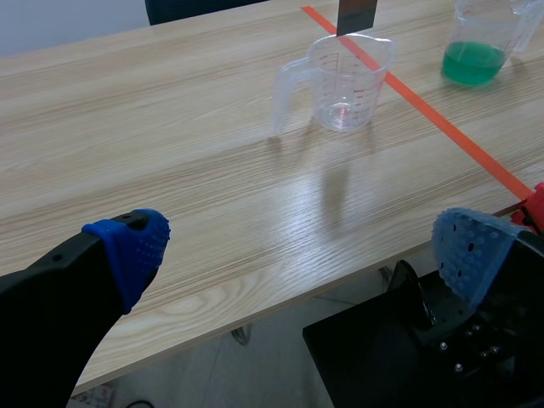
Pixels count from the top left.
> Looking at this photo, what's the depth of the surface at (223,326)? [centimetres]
27.3 centimetres
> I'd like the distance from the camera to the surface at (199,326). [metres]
0.273 metres
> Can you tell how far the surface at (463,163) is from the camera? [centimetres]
37.3 centimetres
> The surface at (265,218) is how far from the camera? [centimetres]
33.8 centimetres
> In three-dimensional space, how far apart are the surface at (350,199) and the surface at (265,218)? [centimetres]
9.1 centimetres
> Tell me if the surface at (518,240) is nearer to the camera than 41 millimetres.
no
